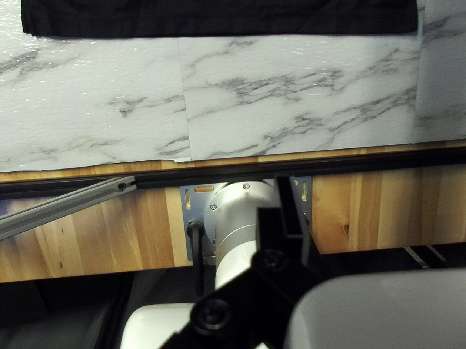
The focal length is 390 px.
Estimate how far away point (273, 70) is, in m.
0.499
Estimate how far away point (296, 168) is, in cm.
54.6
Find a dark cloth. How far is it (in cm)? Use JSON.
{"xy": [72, 9], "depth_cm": 45.6}
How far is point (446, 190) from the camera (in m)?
0.578
